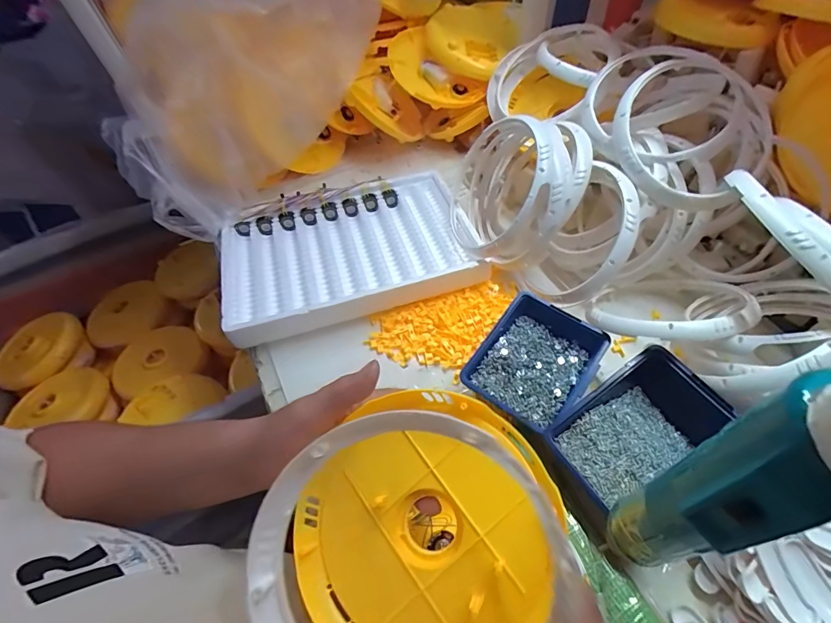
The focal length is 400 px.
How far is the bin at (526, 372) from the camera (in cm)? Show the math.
Opposite edges: (570, 315), (501, 411)
Actual size ≈ 13.7 cm
Size in the image = √((570 − 501)² + (411 − 315)²) = 118 px
Depth = focal length × actual size ÷ size in the image = 400 × 13.7 ÷ 118 = 46.4 cm
